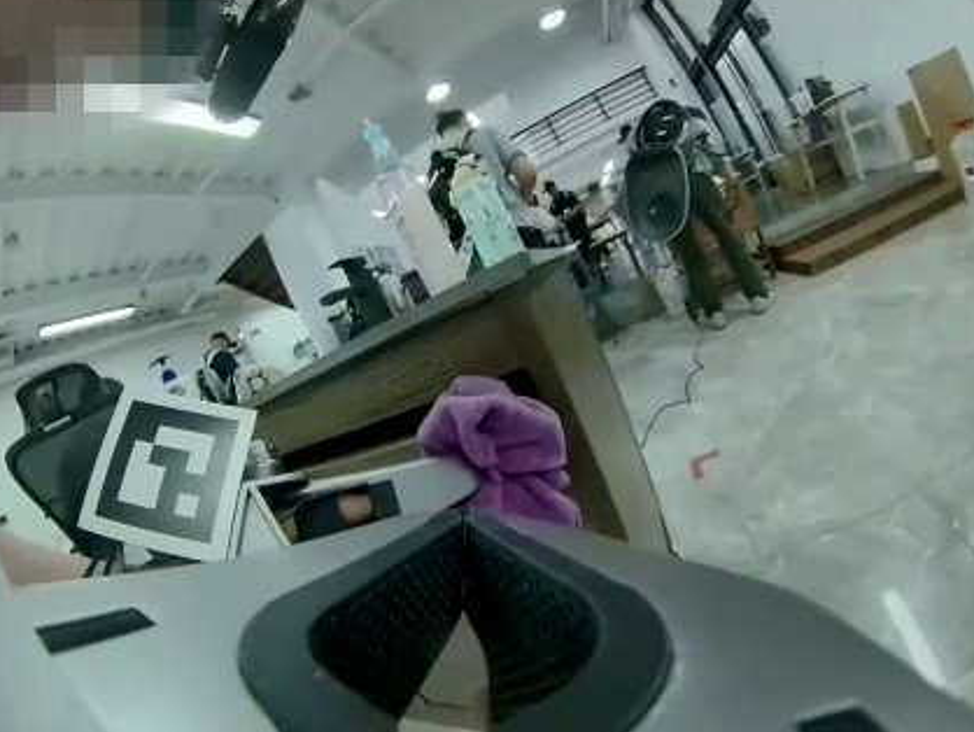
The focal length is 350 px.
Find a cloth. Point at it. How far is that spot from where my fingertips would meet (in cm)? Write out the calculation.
Where the fingertips would meet: at (445, 509), depth ≈ 10.7 cm
Cloth: at (502, 432), depth ≈ 18.5 cm
Ahead = object depth - fingertip depth = 18.5 - 10.7 = 7.8 cm
Right of the fingertips ≈ 2.6 cm
Down from the fingertips ≈ -0.5 cm
Distance = sqrt(ahead^2 + right^2 + down^2) = sqrt(7.8^2 + 2.6^2 + (-0.5)^2) = 8.2 cm
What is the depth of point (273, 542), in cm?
12.0
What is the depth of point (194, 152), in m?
2.25
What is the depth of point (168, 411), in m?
0.13
